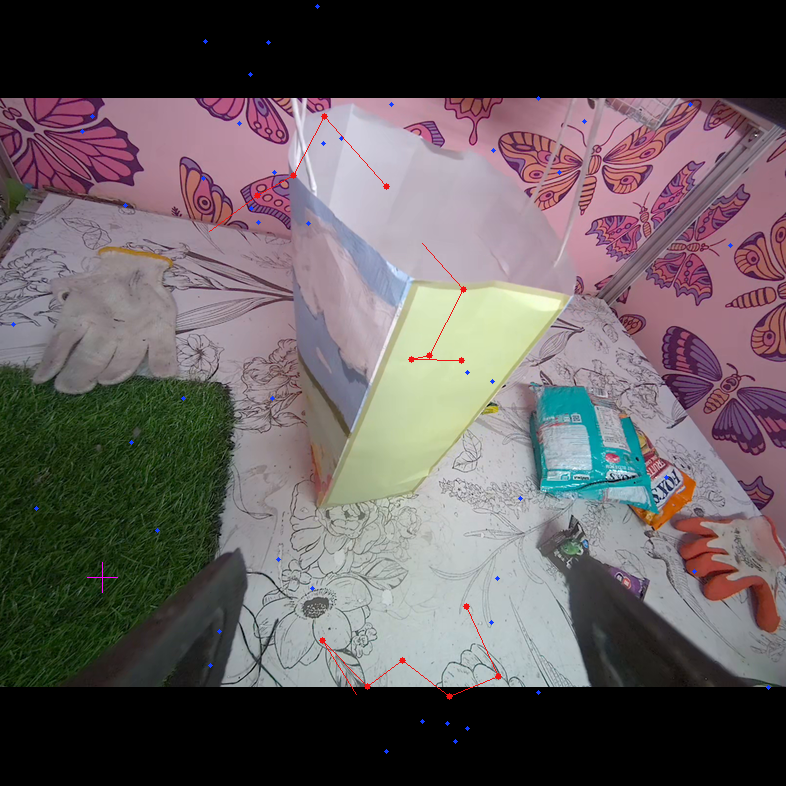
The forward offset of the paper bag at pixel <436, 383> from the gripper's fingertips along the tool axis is 0.141m.
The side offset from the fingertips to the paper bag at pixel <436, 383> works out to 0.025m right.
